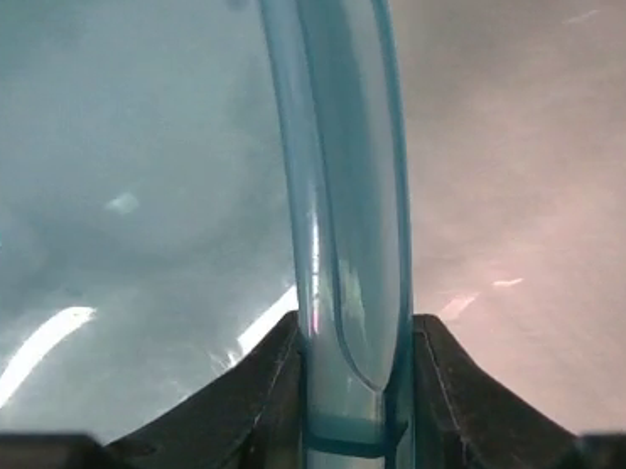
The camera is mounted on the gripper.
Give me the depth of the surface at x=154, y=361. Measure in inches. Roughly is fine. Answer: 13
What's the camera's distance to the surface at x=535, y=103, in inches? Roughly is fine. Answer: 10
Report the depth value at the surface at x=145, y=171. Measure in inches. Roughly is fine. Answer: 11
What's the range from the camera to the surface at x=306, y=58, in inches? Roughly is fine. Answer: 5
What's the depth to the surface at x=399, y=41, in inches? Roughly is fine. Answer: 10
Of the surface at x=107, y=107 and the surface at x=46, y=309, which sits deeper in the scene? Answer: surface at x=46, y=309
